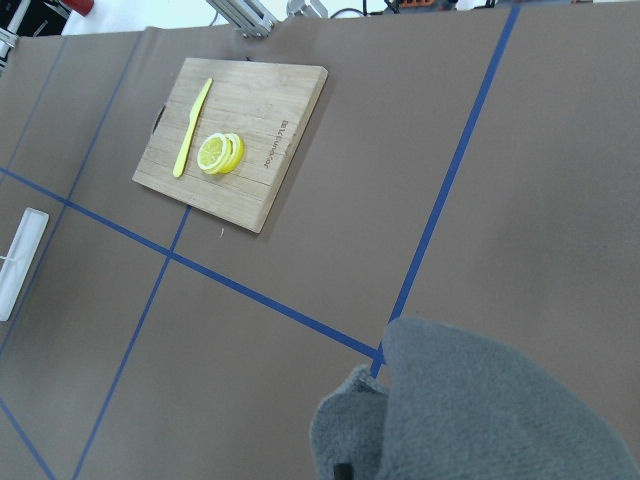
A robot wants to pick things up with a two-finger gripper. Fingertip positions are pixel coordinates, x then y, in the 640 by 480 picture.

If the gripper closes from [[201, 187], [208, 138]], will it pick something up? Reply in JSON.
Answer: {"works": false, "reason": "slips"}

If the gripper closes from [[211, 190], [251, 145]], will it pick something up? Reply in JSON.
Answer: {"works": false, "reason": "slips"}

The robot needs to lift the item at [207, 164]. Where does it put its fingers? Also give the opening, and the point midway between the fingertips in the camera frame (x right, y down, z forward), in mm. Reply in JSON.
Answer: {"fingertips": [[208, 181], [238, 128]], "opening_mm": 90, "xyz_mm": [-143, -122, 677]}

